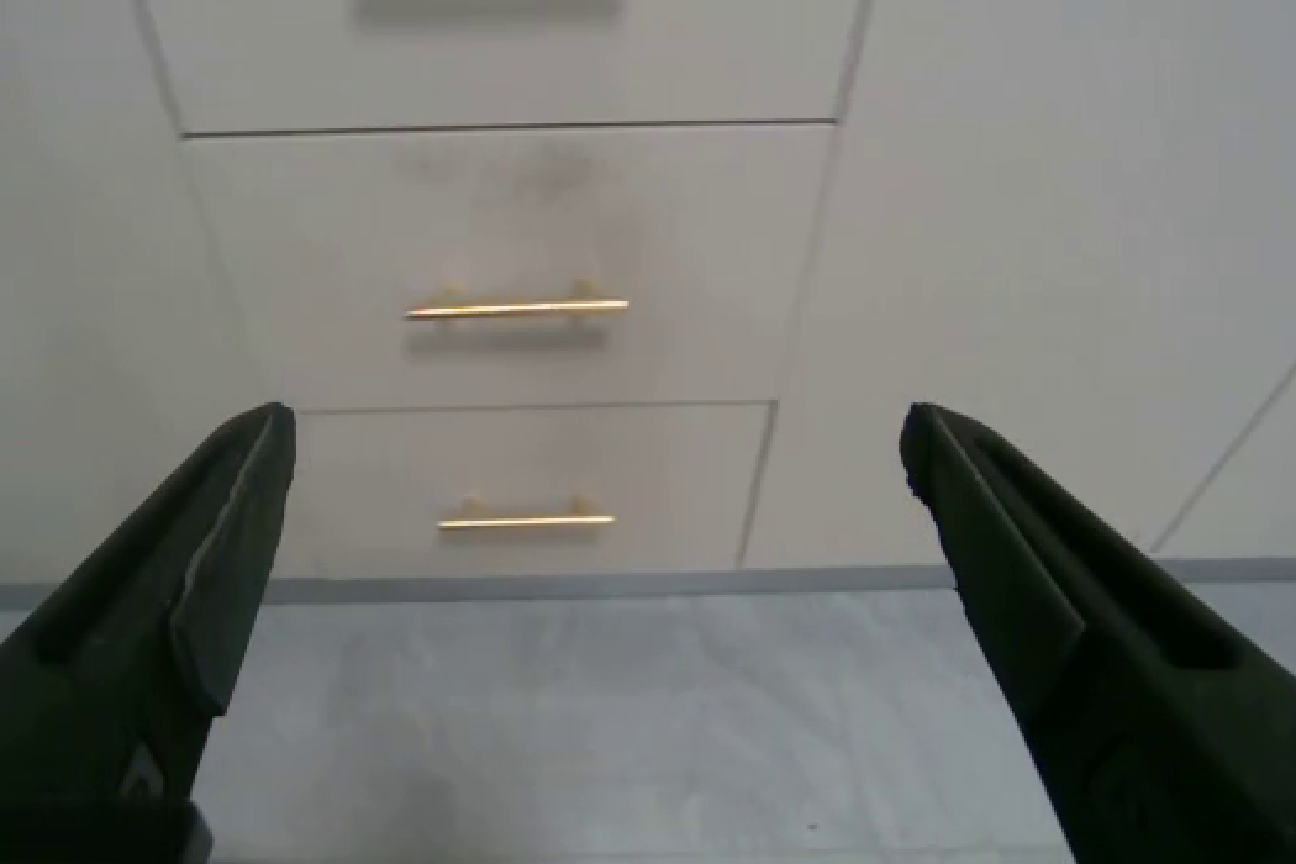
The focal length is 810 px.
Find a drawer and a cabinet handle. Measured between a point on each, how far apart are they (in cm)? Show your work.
Drawer: pixel (277, 62), depth ≈ 46.5 cm
Cabinet handle: pixel (583, 304), depth ≈ 57.9 cm
Difference in the image plane ≈ 22.0 cm
Depth difference = 57.9 - 46.5 = 11.4 cm
Straight-line distance = √(difference in the image plane² + depth difference²) = √(22.0² + 11.4²) = 24.8 cm
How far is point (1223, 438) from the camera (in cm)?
72.3
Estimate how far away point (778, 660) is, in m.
0.782
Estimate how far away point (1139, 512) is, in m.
0.794
